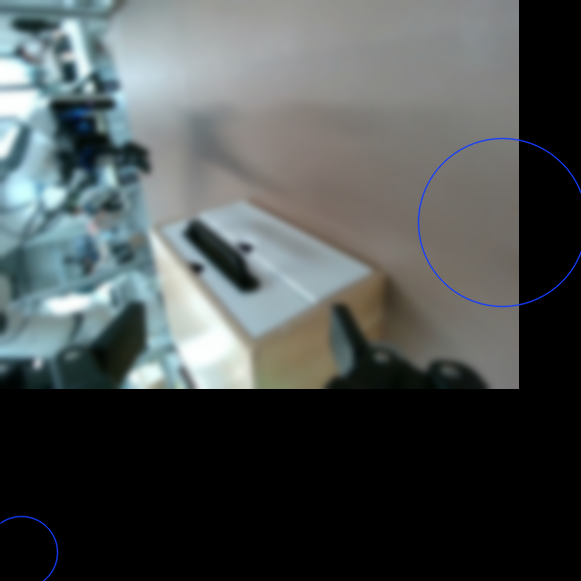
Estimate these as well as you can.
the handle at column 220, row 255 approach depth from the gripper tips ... 10 in
